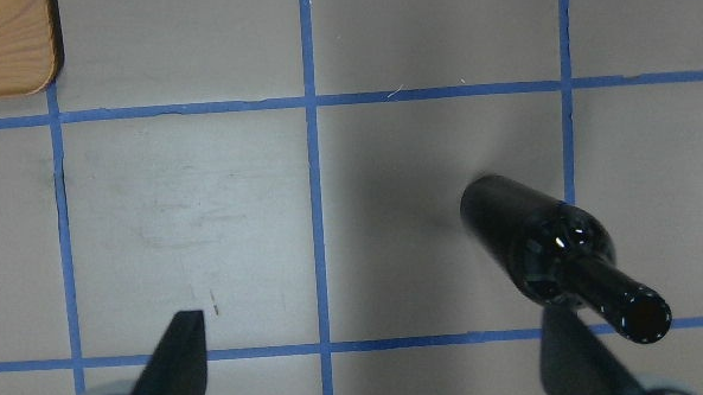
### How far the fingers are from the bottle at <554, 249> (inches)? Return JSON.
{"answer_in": 9.1}

